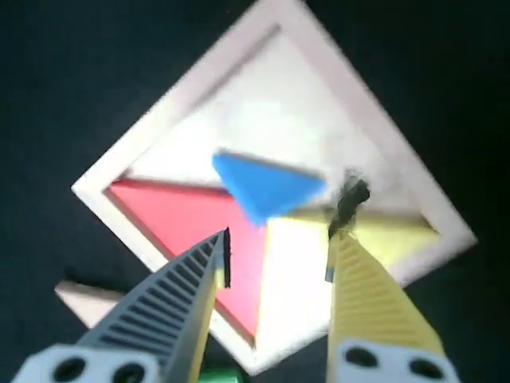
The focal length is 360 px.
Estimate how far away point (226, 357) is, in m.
0.183
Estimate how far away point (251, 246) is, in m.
0.155
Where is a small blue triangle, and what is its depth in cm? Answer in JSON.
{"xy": [268, 191], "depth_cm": 14.5}
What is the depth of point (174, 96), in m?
0.137
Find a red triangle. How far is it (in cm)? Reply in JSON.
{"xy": [178, 215], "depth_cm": 15.5}
